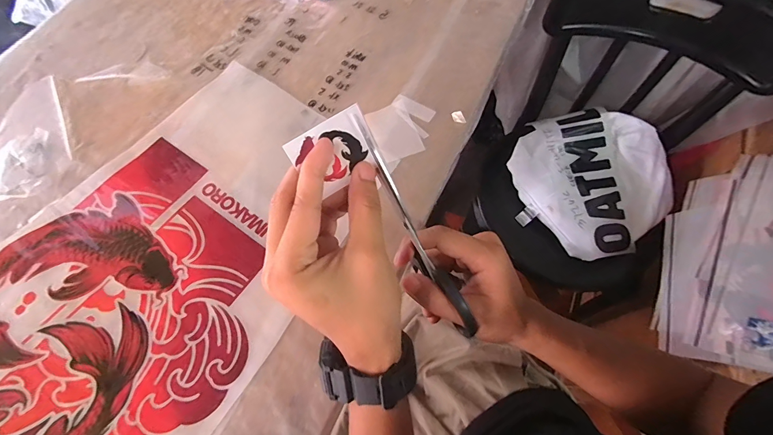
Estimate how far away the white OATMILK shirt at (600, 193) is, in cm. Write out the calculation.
Endpoints: (511, 182), (672, 182)
Real span ≈ 32.2 cm
Span in the image = 672 - 511 = 161 px
Focal length ≈ 360 px
Depth = focal length · real span / span in the image = 360 · 32.2 / 161 = 72.0 cm
